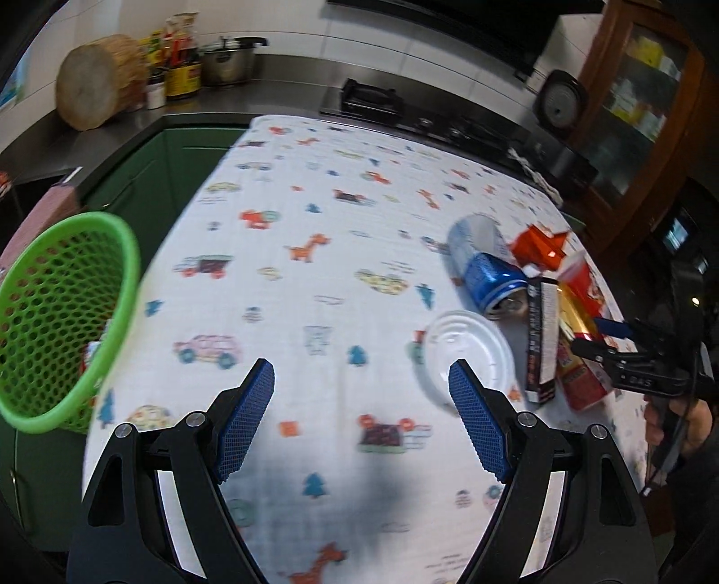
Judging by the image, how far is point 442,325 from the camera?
0.798 ft

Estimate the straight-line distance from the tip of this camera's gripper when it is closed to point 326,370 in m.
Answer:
0.082

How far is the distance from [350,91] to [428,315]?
0.802 metres

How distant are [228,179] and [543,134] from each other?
3.597ft

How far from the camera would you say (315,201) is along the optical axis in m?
0.331

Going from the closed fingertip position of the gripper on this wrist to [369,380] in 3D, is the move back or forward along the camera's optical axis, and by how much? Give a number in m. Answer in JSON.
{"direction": "forward", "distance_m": 0.076}

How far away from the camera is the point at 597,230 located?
81.9cm

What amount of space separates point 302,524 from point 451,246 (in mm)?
303

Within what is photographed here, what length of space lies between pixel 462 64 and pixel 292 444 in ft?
4.385

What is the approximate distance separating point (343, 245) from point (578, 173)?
100.9cm

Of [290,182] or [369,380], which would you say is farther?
[290,182]

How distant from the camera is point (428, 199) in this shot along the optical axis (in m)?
0.406

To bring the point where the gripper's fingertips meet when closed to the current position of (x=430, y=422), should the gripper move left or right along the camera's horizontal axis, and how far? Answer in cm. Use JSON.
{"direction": "right", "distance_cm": 5.4}

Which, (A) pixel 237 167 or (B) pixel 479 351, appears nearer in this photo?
(B) pixel 479 351

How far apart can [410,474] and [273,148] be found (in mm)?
475

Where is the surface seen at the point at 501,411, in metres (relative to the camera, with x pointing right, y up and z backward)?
(0.046, -0.040, -0.077)

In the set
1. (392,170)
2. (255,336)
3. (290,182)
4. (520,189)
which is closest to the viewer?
(255,336)

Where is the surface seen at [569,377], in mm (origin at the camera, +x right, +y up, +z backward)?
(219, -92, -223)

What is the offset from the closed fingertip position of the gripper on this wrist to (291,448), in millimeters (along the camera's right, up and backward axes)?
(-47, -71, -30)

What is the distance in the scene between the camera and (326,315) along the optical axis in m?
0.234

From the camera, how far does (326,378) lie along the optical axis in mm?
199

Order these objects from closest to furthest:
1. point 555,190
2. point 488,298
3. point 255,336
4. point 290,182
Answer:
point 255,336 < point 488,298 < point 290,182 < point 555,190

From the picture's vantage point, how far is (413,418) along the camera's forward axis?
19.4 cm

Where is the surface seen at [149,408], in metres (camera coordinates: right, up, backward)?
(-0.153, -0.085, -0.142)

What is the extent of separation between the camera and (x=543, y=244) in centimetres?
26.8

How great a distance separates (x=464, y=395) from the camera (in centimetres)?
9.9

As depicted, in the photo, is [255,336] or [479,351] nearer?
[255,336]
